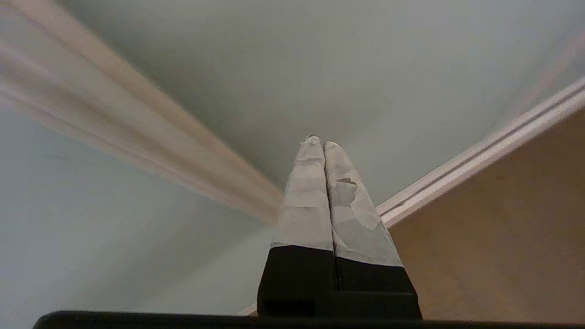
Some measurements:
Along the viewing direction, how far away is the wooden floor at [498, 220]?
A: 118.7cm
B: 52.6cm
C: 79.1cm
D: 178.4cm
C
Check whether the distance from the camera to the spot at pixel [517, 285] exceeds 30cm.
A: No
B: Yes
B
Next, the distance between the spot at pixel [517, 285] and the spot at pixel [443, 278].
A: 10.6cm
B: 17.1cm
B
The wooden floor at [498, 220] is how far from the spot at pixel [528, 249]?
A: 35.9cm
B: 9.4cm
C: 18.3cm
B
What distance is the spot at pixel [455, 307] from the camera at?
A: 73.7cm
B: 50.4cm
A
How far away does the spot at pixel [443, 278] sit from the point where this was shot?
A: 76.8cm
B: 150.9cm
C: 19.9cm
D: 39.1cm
A
